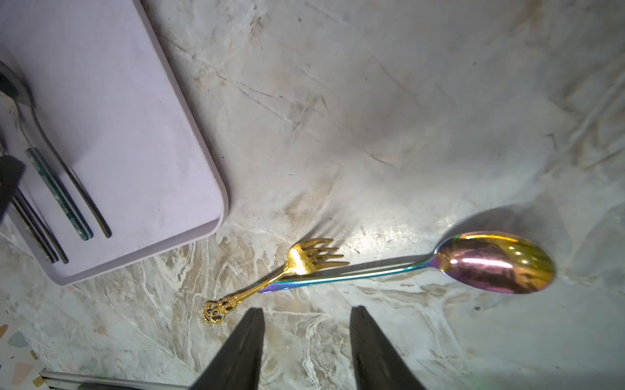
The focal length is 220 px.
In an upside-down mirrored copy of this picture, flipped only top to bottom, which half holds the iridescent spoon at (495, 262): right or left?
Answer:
right
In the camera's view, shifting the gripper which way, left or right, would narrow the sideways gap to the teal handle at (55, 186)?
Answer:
left
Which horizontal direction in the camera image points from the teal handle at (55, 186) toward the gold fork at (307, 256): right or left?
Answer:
right
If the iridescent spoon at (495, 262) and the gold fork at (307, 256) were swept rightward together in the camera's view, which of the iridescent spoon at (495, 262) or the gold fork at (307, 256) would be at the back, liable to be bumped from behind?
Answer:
the gold fork
